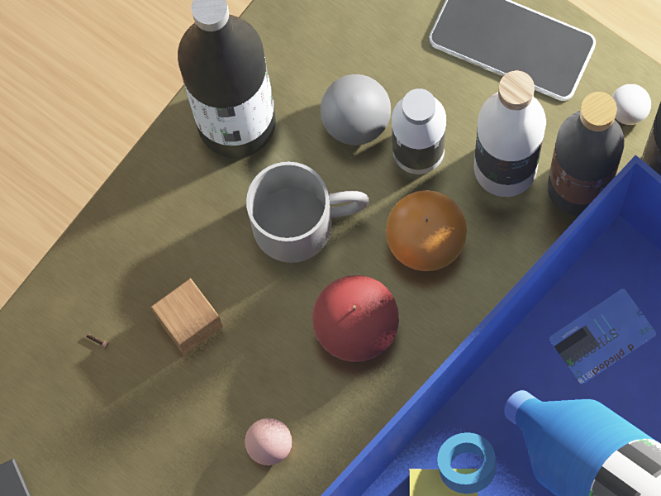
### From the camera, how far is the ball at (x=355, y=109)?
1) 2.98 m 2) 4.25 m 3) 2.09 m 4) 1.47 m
3

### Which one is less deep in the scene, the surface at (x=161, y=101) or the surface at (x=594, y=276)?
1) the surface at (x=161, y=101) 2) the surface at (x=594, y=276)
2

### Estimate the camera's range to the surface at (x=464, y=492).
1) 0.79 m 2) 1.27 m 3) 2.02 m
3

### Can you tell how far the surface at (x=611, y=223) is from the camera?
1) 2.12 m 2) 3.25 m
1

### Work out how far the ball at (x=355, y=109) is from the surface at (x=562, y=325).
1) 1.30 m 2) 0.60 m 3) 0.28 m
3

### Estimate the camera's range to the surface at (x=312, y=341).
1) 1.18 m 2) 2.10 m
2

